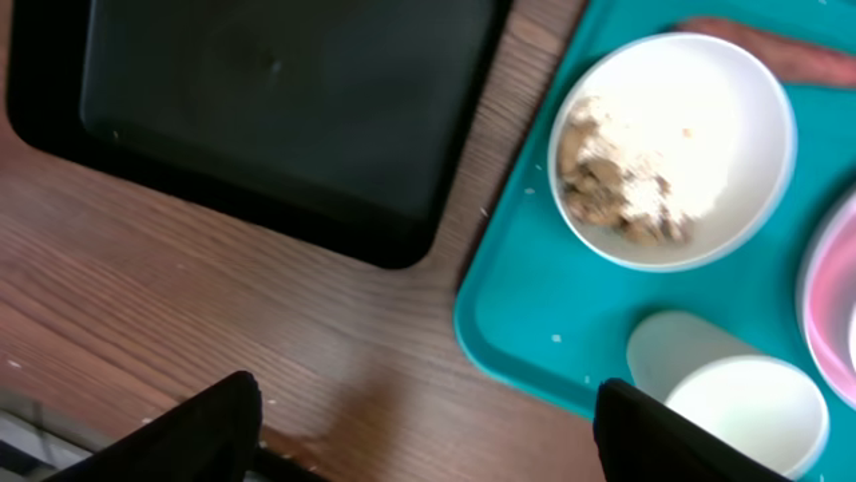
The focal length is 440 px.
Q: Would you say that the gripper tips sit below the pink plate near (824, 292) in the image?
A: yes
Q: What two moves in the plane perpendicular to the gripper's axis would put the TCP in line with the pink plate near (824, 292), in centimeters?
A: right by 23.7 cm / down by 6.8 cm
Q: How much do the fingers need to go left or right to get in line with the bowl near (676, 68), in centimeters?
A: right by 13.1 cm
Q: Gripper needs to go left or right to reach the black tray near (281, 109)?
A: left
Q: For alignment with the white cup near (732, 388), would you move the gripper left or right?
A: right
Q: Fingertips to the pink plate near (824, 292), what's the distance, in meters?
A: 0.287 m
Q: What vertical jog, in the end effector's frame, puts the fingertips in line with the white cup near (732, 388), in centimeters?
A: down by 8.5 cm
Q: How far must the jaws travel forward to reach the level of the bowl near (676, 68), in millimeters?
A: 174 mm
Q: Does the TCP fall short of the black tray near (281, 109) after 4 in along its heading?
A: yes
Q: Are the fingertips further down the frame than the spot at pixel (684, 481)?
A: no
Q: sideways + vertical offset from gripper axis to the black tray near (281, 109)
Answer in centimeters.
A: left by 9.6 cm / up by 2.6 cm
